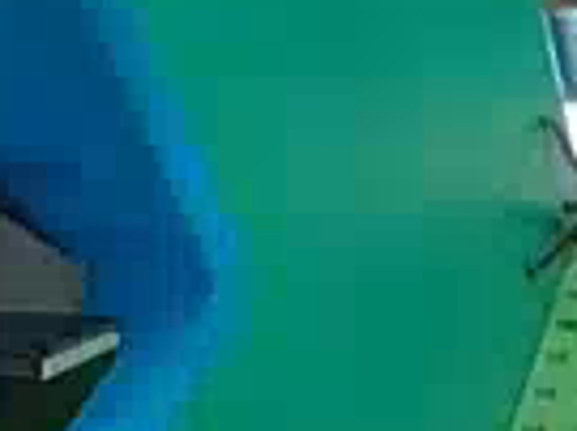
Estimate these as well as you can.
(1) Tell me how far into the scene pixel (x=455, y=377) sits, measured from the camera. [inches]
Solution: 32.3
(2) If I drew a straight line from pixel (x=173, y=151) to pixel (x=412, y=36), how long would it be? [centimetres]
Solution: 48.0
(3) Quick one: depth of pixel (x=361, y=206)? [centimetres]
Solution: 69.8
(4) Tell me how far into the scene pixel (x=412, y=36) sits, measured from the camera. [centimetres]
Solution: 78.3
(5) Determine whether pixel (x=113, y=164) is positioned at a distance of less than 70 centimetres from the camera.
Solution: yes
